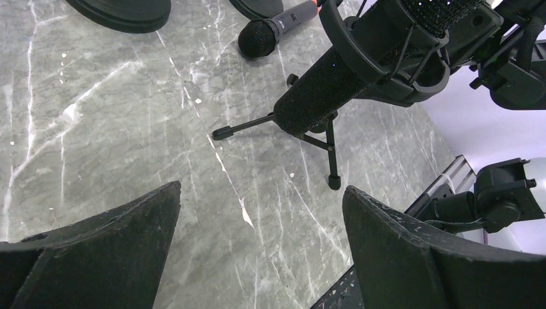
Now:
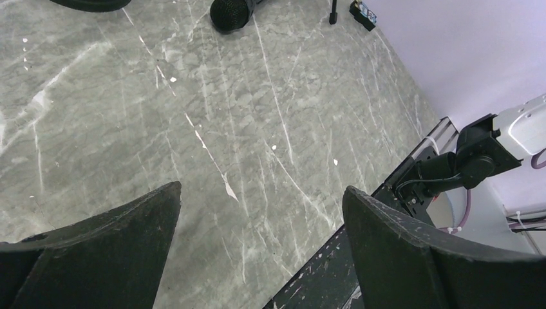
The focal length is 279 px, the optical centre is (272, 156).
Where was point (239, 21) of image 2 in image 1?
[265, 49]
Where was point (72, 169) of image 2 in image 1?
[93, 183]
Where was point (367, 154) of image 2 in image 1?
[383, 188]
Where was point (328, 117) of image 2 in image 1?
[346, 148]
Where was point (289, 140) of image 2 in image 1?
[307, 169]
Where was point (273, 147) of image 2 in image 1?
[291, 174]
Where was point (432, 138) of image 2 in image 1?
[447, 176]
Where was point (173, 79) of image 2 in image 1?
[198, 101]
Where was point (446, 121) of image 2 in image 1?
[461, 159]
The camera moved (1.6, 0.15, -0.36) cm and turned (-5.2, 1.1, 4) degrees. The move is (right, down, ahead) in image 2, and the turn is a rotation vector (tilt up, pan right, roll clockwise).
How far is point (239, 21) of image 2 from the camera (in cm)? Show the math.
In image 1: (265, 49)
Lens distortion: small
With the camera's turn undone = (265, 49) rotated by (5.2, -1.1, -4) degrees = (251, 20)
Shift in x = 251 - 239 = 12 px
Pixels from centre = 251 - 272 = -21 px
Depth = (focal length · move right - pixels from centre · move ahead) / shift = (279 · 1.6 - (-21) · (-0.36)) / 12 = (446.4 - 7.56) / 12 = 438.84 / 12 = 36.6 cm
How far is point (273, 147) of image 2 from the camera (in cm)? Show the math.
In image 1: (291, 174)
Lens distortion: small
With the camera's turn undone = (291, 174) rotated by (5.2, -1.1, -4) degrees = (286, 147)
Shift in x = 286 - 273 = 13 px
Pixels from centre = 286 - 272 = 14 px
Depth = (focal length · move right - pixels from centre · move ahead) / shift = (279 · 1.6 - 14 · (-0.36)) / 13 = (446.4 - (-5.04)) / 13 = 451.44 / 13 = 34.7 cm
